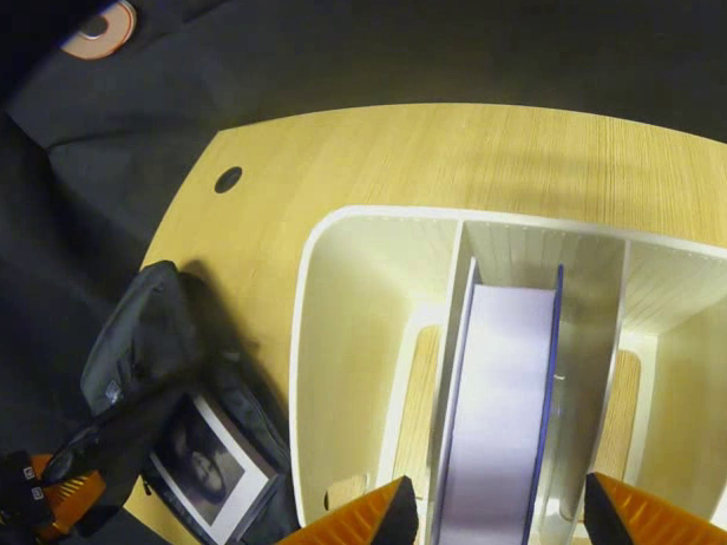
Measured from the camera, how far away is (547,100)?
1.224 ft

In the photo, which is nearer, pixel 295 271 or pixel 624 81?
pixel 624 81

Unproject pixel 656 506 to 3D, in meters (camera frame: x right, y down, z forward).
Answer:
(0.083, 0.080, 0.068)

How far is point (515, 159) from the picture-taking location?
0.391m

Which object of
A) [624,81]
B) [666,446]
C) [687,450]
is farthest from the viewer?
[624,81]

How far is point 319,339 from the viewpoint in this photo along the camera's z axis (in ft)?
0.776

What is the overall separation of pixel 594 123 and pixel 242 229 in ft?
1.561

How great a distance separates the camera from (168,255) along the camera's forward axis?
23.23 inches

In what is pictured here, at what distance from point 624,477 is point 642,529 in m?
0.227

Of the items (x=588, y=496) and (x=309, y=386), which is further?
(x=309, y=386)

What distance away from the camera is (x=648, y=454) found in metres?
0.201

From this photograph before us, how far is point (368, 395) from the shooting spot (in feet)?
0.997

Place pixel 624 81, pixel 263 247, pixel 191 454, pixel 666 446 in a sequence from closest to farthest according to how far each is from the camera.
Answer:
pixel 666 446 < pixel 624 81 < pixel 191 454 < pixel 263 247

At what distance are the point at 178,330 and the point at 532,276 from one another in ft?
1.272

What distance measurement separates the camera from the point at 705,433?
0.420ft

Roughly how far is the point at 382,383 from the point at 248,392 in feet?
0.496

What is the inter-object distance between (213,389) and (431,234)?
325 millimetres

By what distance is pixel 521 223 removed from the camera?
0.159 meters

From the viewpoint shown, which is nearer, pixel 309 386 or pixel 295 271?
pixel 309 386

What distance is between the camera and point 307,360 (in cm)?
22.6

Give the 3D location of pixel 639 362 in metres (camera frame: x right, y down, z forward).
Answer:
(0.223, 0.080, 0.245)

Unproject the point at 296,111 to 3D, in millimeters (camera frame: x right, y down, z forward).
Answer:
(-125, -286, 550)

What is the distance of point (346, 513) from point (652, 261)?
18.2 centimetres
